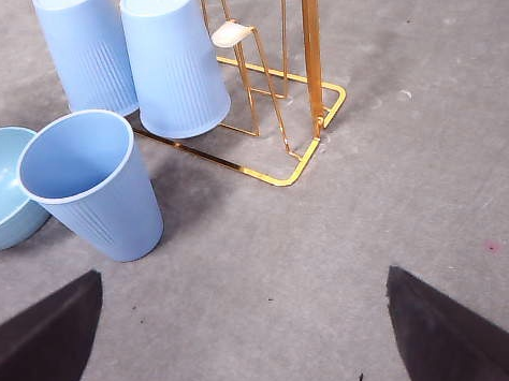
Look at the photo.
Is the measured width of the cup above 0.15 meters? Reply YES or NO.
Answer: NO
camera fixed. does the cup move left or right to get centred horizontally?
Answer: right
